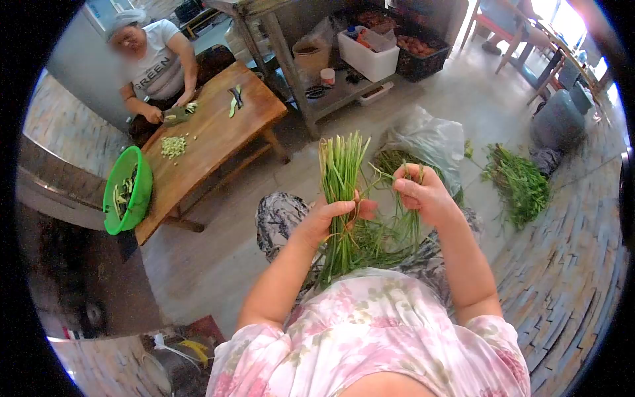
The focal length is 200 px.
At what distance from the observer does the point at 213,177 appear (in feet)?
2.373

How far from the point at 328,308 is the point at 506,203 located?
3.582ft

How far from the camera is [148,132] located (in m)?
0.698

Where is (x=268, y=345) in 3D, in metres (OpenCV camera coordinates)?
(-0.067, 0.172, 0.189)

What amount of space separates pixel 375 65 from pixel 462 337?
102.3cm

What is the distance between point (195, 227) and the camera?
97.1 cm

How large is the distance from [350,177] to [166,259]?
1.252 metres

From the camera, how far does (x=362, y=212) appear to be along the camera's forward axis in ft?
2.873

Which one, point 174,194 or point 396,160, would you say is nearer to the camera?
point 174,194

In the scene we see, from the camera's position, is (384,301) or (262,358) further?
(384,301)

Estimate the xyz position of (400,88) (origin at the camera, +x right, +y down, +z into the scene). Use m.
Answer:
(0.428, -0.636, 0.981)

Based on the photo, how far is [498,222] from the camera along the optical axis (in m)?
0.774

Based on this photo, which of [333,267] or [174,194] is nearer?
[333,267]

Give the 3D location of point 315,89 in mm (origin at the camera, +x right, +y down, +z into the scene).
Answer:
(-47, -528, 875)

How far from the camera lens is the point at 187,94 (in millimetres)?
691

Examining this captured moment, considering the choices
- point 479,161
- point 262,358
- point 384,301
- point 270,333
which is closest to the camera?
point 262,358

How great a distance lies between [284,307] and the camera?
326mm

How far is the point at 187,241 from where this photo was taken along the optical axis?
0.998 metres

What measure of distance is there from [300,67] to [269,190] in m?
0.634

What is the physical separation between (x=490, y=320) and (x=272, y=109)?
2.661ft

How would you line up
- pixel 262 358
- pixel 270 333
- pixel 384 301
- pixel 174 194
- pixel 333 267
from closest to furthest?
pixel 262 358
pixel 270 333
pixel 384 301
pixel 333 267
pixel 174 194

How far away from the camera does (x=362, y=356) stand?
0.184 m

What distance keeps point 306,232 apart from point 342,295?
0.412ft
